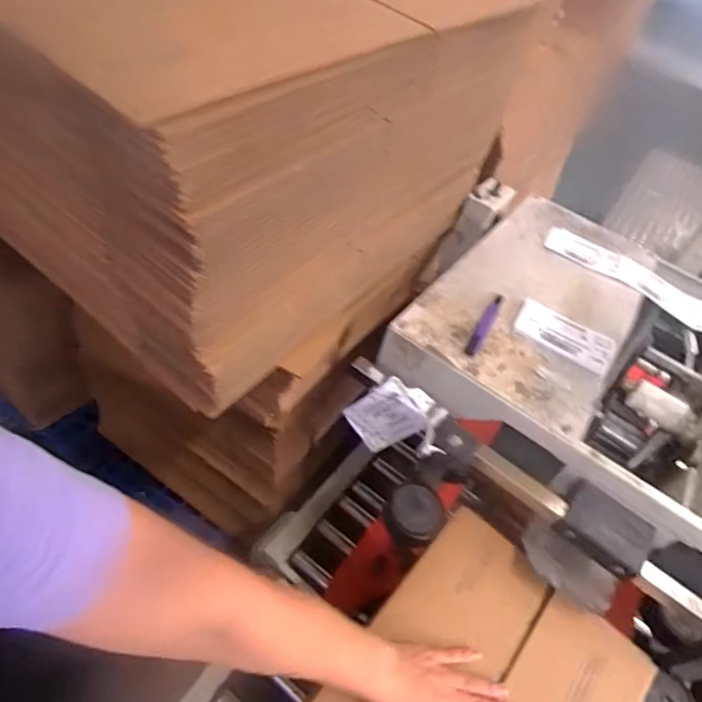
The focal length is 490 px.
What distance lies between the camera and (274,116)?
403 millimetres

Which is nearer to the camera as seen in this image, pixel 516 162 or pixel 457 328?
pixel 457 328

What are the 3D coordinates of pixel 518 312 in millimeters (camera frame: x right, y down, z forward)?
(240, -55, 709)

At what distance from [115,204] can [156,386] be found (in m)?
0.76

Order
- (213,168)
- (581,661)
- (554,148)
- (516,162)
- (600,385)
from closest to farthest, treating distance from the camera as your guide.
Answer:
(213,168) → (581,661) → (600,385) → (516,162) → (554,148)

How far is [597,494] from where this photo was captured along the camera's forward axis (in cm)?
58.4

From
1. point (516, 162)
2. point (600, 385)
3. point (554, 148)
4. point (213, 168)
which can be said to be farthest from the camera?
point (554, 148)

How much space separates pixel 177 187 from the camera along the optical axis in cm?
36.2

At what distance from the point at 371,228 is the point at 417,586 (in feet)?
1.44

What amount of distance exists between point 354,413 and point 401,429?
0.228ft

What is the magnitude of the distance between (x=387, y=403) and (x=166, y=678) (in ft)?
1.81

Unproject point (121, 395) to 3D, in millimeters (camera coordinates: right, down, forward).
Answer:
(-533, 104, 1149)

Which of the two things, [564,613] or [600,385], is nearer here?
[564,613]

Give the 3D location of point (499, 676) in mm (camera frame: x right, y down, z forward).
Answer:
(158, 346, 526)

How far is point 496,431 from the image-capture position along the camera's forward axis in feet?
2.08

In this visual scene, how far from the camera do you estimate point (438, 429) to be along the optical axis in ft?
2.01

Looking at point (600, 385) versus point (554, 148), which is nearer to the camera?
point (600, 385)

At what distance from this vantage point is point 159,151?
0.34 meters

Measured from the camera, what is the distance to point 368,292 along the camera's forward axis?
0.73m

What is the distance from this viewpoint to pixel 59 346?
108.9cm

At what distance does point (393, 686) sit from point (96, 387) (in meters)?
0.96

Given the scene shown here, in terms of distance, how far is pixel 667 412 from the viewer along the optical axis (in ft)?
2.08

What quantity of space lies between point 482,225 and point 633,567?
0.56 m
